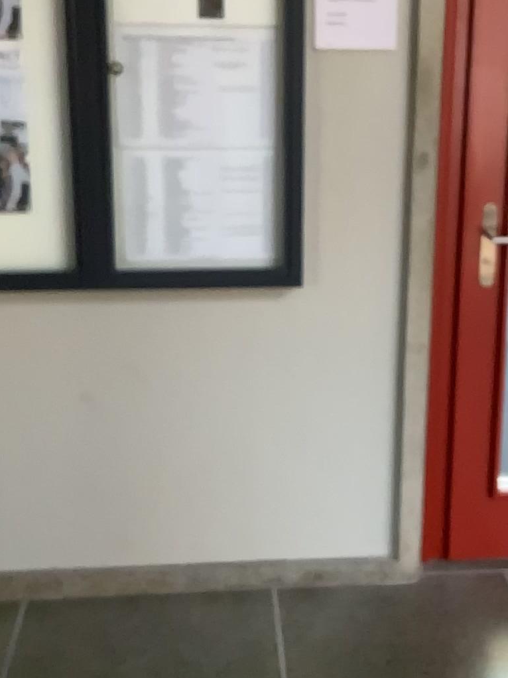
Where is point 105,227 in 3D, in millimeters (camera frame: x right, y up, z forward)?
(-385, 288, 2800)

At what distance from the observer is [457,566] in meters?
3.13

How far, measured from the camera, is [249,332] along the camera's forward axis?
2.92m

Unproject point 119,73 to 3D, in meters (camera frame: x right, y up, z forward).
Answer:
(-0.34, 0.66, 2.67)

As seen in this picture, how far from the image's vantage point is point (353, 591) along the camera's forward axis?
9.94 ft

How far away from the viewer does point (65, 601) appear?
302 centimetres

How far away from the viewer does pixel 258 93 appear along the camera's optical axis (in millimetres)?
2701

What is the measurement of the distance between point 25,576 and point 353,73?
5.37 feet

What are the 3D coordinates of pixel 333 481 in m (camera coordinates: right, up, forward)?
(0.23, -0.40, 3.06)

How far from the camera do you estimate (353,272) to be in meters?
2.87

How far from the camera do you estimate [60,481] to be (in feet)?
9.90

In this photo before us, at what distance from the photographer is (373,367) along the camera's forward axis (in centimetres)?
296

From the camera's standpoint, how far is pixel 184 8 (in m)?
2.62

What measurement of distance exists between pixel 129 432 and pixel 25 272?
1.71 ft

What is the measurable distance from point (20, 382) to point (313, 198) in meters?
0.92
